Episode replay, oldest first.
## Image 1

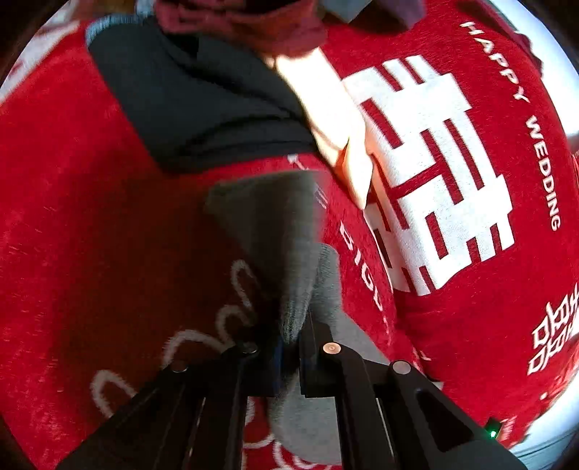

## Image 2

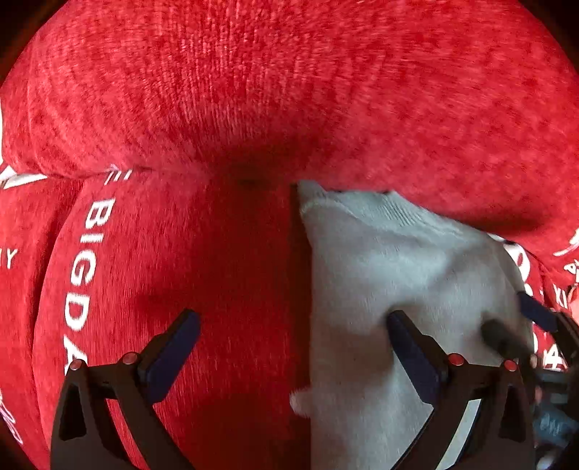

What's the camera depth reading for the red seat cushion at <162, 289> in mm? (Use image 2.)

Roughly 126 mm

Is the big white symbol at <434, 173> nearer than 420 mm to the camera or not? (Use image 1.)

Yep

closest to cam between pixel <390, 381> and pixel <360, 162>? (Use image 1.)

Pixel <390, 381>

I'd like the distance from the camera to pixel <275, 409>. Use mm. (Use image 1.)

Roughly 92 mm

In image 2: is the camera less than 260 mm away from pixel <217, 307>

Yep

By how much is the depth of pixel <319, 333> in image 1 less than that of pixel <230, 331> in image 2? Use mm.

31 mm

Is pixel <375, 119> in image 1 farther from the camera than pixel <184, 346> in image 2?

Yep

